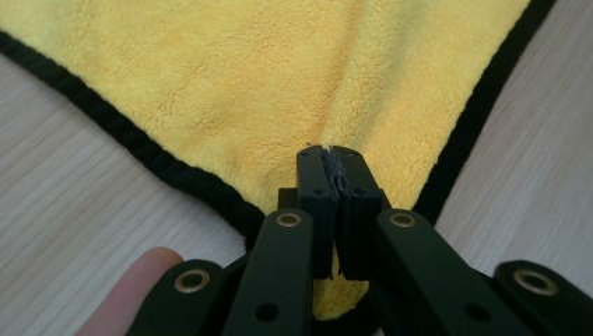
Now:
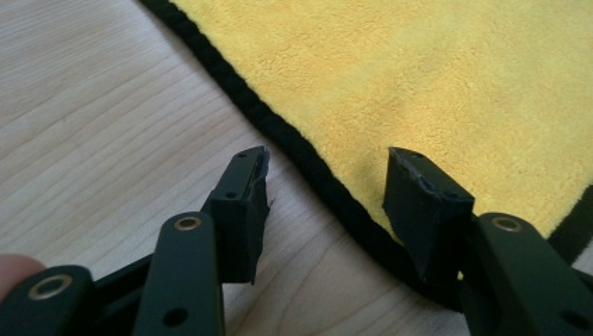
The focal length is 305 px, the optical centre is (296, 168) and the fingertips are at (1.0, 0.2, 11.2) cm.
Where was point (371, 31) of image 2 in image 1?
[269, 49]
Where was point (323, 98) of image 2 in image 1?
[227, 131]
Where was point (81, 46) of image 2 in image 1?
out of view
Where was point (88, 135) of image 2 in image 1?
out of view
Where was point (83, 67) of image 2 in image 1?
out of view
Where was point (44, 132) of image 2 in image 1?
out of view
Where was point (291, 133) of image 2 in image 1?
[198, 176]
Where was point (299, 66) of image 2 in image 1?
[198, 99]
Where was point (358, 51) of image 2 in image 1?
[259, 73]
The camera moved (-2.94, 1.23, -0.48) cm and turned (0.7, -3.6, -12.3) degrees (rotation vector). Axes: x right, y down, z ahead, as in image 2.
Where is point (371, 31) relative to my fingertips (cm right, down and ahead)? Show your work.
Match in image 1: (269, 49)
Lens distortion: small
Without the rotation = (269, 49) rotated by (-0.7, 3.6, 12.3) degrees = (314, 52)
Parallax in x = 314 - 371 = -57 px
Pixels from centre = 314 - 296 = 18 px
Depth = (focal length * move right - pixels from centre * move ahead) / parallax = (305 * (-2.94) - 18 * (-0.48)) / (-57) = (-896.7 - (-8.64)) / (-57) = -888.06 / (-57) = 15.6 cm
Right of the camera = (x - centre x) * depth / focal length = (371 - 296) * 15.6 / 305 = 3.8 cm
Down from the camera = (y - centre y) * depth / focal length = (31 - 168) * 15.6 / 305 = -7.0 cm
From the fingertips = (right, down, depth) - fingertips = (3.8, -7.0, 15.6) - (1.0, 0.2, 11.2) = (2.8, -7.2, 4.4) cm
Between the fingers? no
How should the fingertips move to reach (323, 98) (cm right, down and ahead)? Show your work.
Match in image 1: (227, 131)
Lens distortion: small
Without the rotation = (227, 131) rotated by (-0.7, 3.6, 12.3) degrees = (256, 124)
Parallax in x = 256 - 323 = -67 px
Pixels from centre = 256 - 296 = -40 px
Depth = (focal length * move right - pixels from centre * move ahead) / parallax = (305 * (-2.94) - (-40) * (-0.48)) / (-67) = (-896.7 - 19.2) / (-67) = -915.9 / (-67) = 13.7 cm
Right of the camera = (x - centre x) * depth / focal length = (323 - 296) * 13.7 / 305 = 1.2 cm
Down from the camera = (y - centre y) * depth / focal length = (98 - 168) * 13.7 / 305 = -3.1 cm
From the fingertips = (right, down, depth) - fingertips = (1.2, -3.1, 13.7) - (1.0, 0.2, 11.2) = (0.2, -3.3, 2.5) cm
Between the fingers? no
